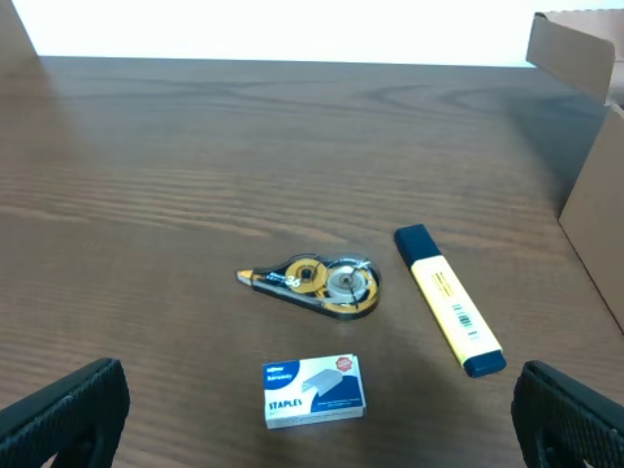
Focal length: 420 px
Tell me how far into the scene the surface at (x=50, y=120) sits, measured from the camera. About 48.8 cm.
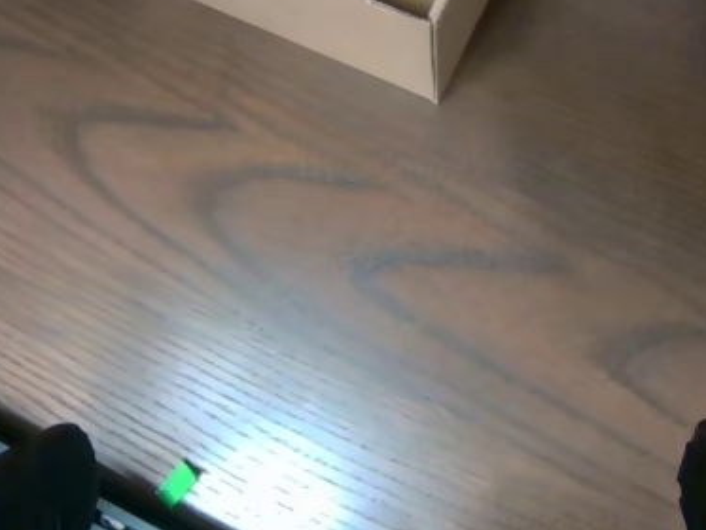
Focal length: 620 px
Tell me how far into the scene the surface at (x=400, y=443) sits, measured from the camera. About 32.2 cm.
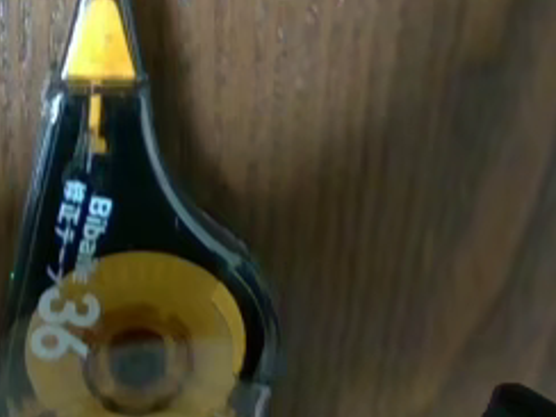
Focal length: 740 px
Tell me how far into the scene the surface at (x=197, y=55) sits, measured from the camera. About 9.3 cm.
